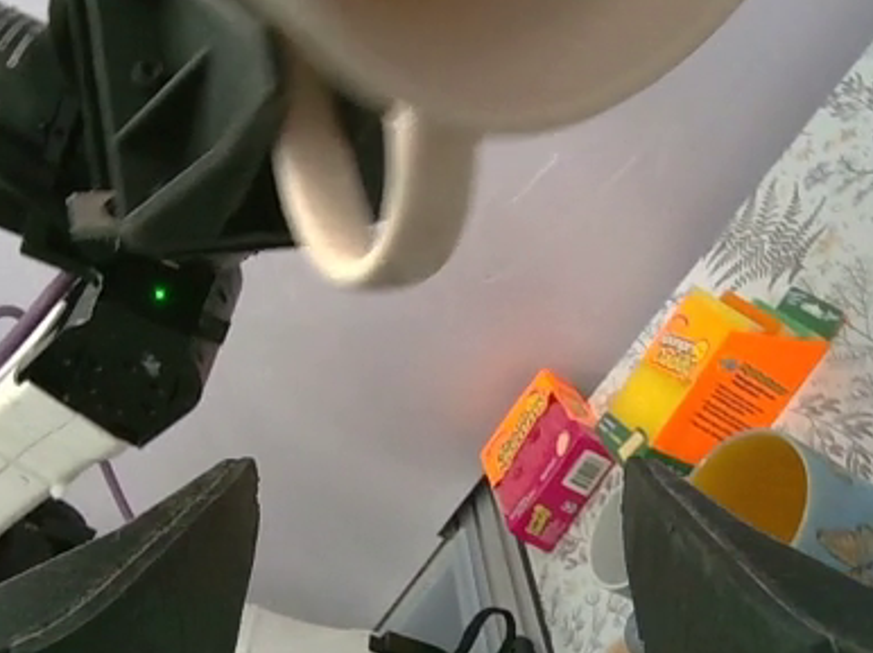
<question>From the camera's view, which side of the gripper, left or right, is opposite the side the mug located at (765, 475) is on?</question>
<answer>Left.</answer>
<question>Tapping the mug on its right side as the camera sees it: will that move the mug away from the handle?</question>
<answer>No.</answer>
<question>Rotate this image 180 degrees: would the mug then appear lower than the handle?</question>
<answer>No.</answer>
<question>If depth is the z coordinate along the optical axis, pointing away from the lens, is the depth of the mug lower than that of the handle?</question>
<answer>No.</answer>
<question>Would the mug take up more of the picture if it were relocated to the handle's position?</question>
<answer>Yes.</answer>
